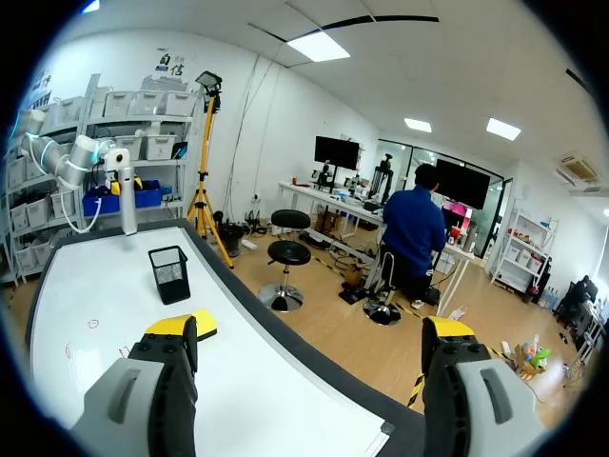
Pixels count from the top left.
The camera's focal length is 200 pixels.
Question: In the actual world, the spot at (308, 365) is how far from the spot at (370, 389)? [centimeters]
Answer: ~12.0 cm

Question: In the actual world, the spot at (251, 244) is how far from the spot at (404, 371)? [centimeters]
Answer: ~207.9 cm

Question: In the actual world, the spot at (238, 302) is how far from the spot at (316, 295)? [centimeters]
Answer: ~143.0 cm

